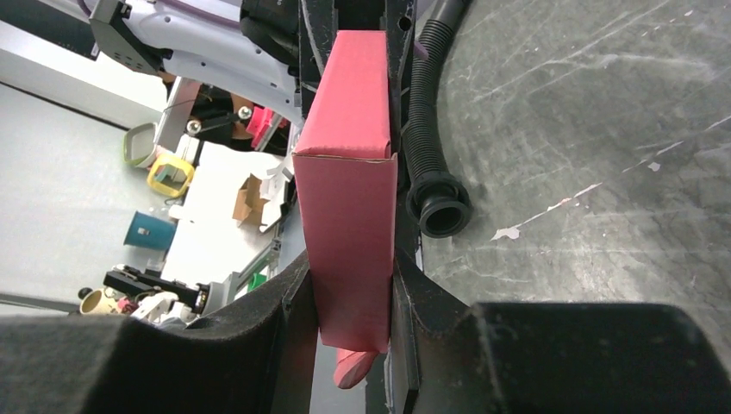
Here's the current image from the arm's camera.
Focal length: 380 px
Which has the larger depth value, the box at <349, 198> or the surface at <645, 271>?

surface at <645, 271>

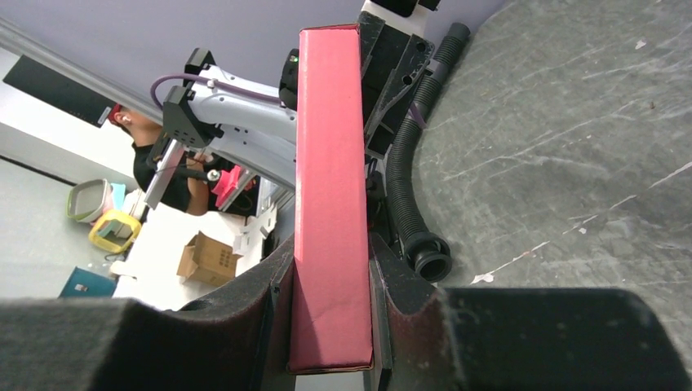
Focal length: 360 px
Which has the larger depth value, the box at <330, 195> or the surface at <152, 243>?

surface at <152, 243>

